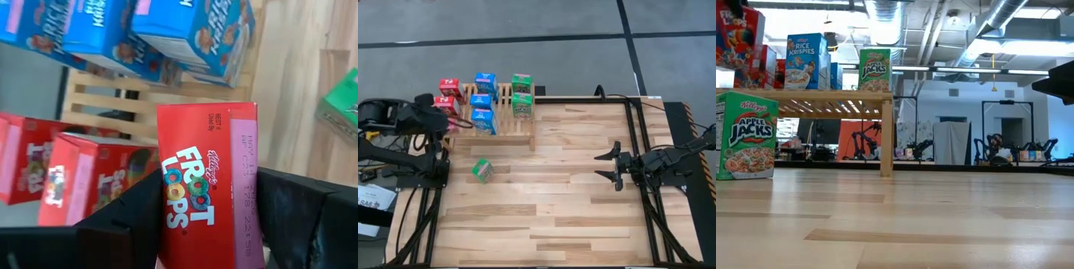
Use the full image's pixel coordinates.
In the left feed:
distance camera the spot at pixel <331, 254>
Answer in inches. 2.1 in.
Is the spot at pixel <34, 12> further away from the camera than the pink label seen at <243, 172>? Yes.
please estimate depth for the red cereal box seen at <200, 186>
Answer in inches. 3.4 in.
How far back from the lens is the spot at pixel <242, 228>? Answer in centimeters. 8.5 cm.
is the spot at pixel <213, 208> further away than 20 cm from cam No.
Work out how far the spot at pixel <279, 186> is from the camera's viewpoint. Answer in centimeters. 7.6 cm.
